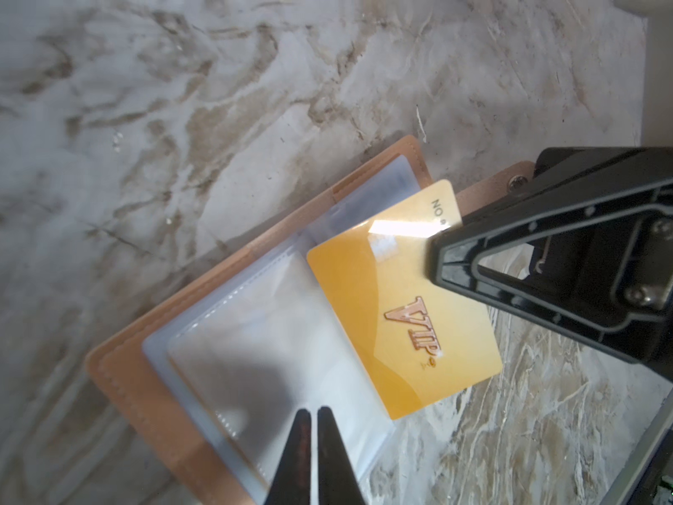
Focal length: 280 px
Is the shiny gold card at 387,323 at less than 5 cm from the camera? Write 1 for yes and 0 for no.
0
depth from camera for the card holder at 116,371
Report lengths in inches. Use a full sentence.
Measured from the camera, the card holder at 116,371 is 3.2 in away.
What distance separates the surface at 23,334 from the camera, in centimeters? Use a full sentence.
The surface at 23,334 lies at roughly 7.3 cm from the camera.
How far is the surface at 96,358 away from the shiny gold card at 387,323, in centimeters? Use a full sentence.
The real-world distance between the surface at 96,358 and the shiny gold card at 387,323 is approximately 9.9 cm.
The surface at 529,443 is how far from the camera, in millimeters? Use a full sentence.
Seen from the camera, the surface at 529,443 lies at a depth of 205 mm.
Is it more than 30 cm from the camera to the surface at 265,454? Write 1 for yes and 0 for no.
0
